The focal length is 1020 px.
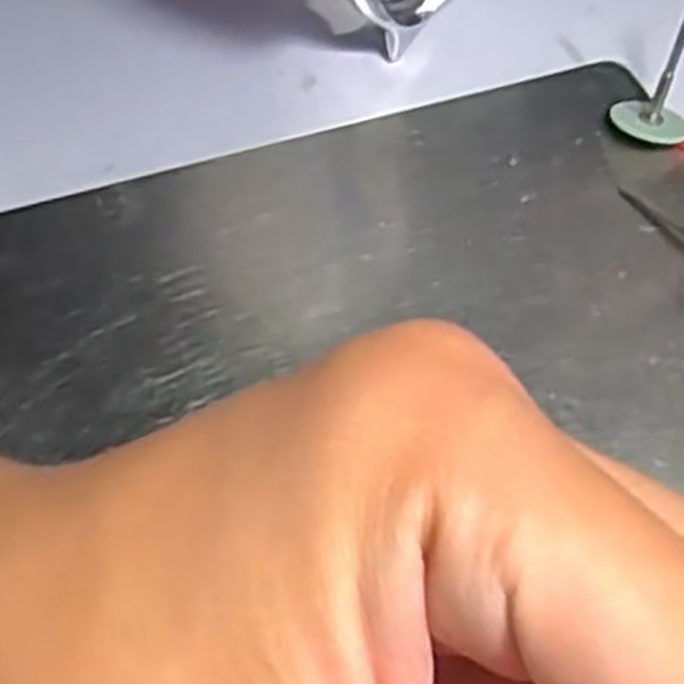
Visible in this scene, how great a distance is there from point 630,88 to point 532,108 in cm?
2.7

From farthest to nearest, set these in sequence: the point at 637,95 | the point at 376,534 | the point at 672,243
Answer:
the point at 637,95
the point at 672,243
the point at 376,534

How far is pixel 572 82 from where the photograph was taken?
0.272 metres

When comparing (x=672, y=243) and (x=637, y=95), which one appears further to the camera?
(x=637, y=95)

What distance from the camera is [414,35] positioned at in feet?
0.912

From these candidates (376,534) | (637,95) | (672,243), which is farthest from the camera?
(637,95)

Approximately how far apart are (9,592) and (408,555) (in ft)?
0.151

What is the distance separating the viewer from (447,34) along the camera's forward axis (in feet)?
0.938

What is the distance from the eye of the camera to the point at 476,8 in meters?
0.292

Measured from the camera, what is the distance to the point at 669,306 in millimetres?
234

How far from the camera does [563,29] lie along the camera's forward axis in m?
0.287

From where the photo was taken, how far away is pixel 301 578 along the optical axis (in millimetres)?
104

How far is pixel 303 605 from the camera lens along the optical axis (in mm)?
103

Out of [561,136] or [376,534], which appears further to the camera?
[561,136]

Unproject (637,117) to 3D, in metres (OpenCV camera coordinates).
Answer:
(0.075, -0.057, 0.261)

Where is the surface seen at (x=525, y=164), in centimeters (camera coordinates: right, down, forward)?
(4.6, -4.4, 25.5)

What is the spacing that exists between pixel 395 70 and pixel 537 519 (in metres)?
0.199

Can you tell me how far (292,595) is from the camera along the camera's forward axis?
0.104 meters

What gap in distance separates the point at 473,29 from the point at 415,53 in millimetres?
21

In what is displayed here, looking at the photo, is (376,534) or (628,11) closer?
(376,534)

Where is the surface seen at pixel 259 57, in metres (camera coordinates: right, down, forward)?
(-0.023, -0.078, 0.275)

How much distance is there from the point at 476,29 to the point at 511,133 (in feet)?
0.142
